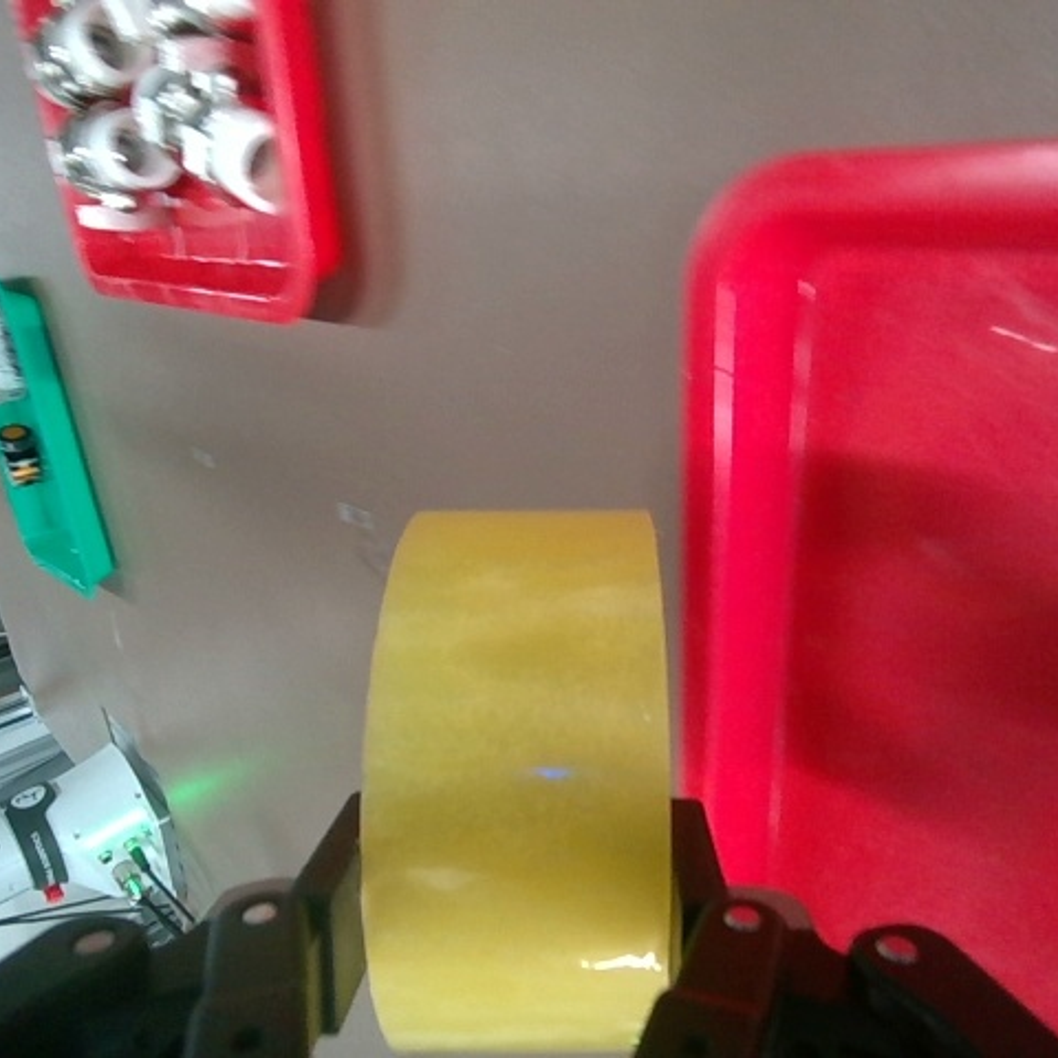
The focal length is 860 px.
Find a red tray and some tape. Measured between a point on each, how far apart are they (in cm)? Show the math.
Red tray: at (986, 474), depth ≈ 22.7 cm
Tape: at (516, 787), depth ≈ 14.2 cm
Gap in the image plane ≈ 13.2 cm
Depth gap = 22.7 - 14.2 = 8.5 cm
Straight-line distance = sqrt(gap in the image plane^2 + depth gap^2) = sqrt(13.2^2 + 8.5^2) = 15.7 cm
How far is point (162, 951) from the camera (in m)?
0.114
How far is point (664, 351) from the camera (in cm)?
29.6
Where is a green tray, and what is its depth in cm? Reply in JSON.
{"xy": [80, 567], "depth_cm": 93.2}
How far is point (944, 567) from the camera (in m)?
0.243
